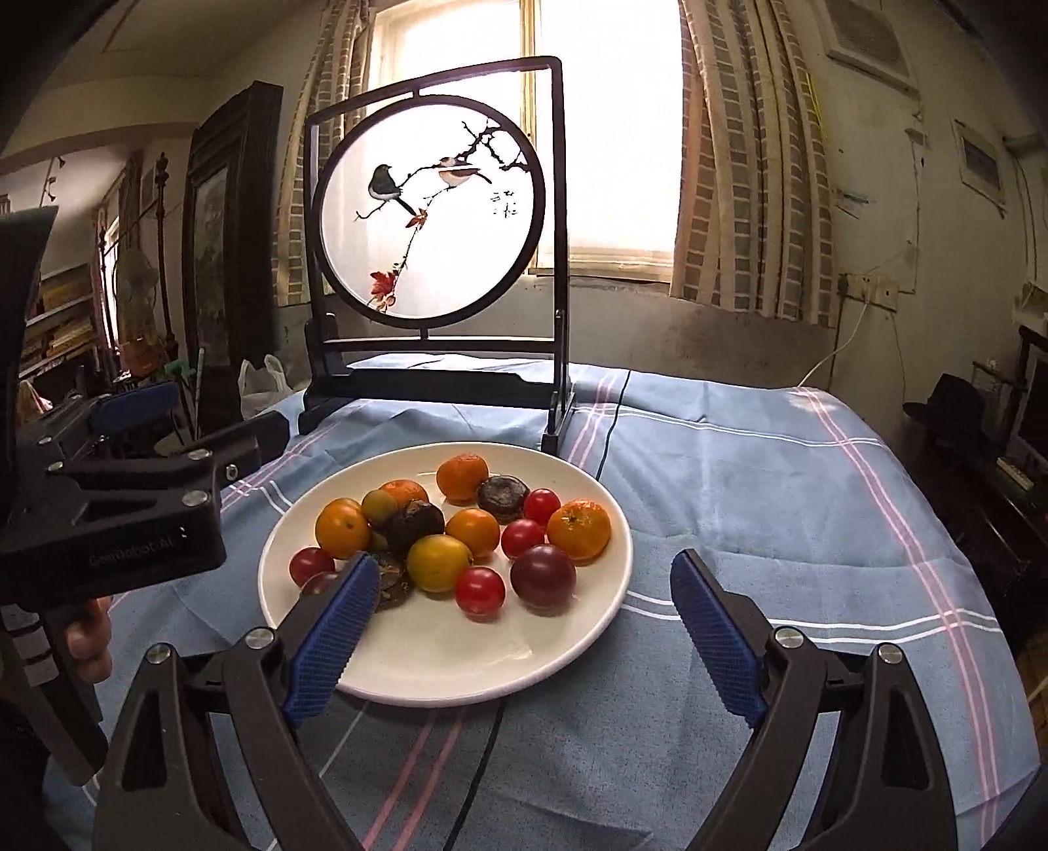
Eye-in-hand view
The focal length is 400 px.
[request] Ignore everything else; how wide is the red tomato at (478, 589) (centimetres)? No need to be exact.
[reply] 3
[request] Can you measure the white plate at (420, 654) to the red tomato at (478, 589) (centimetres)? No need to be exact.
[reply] 5
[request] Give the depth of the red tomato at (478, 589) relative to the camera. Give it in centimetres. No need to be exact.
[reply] 22
